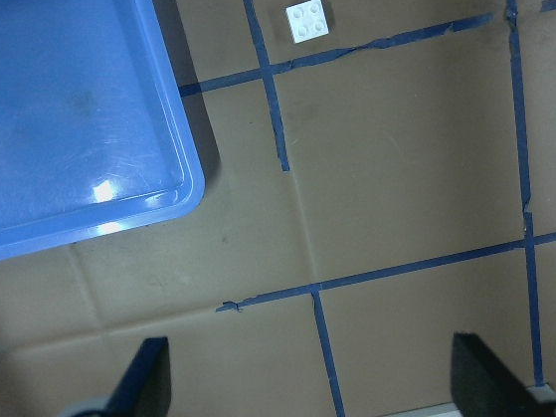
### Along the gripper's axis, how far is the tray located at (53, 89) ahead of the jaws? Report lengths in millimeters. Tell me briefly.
Around 301 mm forward.

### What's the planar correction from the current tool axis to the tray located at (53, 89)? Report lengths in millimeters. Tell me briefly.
Slide 226 mm left and 111 mm up.

